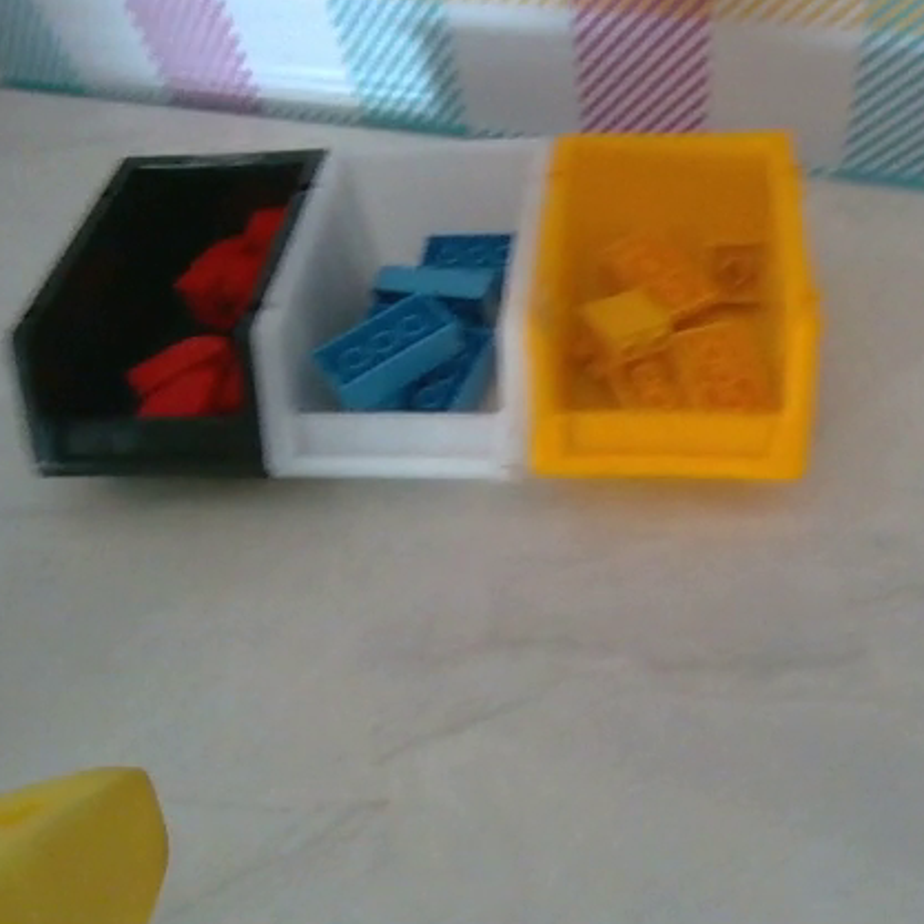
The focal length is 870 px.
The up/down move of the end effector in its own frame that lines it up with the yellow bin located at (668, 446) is 8 cm down.
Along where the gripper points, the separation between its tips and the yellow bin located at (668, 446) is 28 cm.
